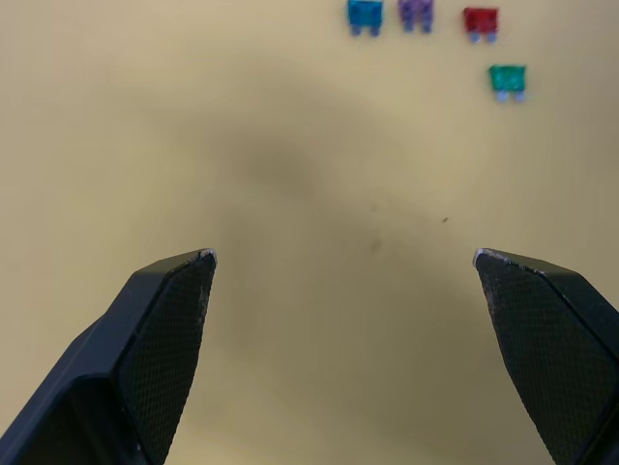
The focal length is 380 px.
Q: depth of the point at 119,314
A: 6.4cm
Q: is the point at 585,334 further away than 3cm from cam
A: yes
Q: From the camera, how far is the point at 209,258?
A: 9.8cm
Q: Say the depth of the point at 199,283.
A: 9.0cm
Q: Please verify whether the lens is less than 10cm from the point at 155,346.
A: yes
Q: Find the depth of the point at 124,317.
A: 6.3cm
Q: How far does the point at 124,317 sit from the point at 155,346?
A: 0.7cm
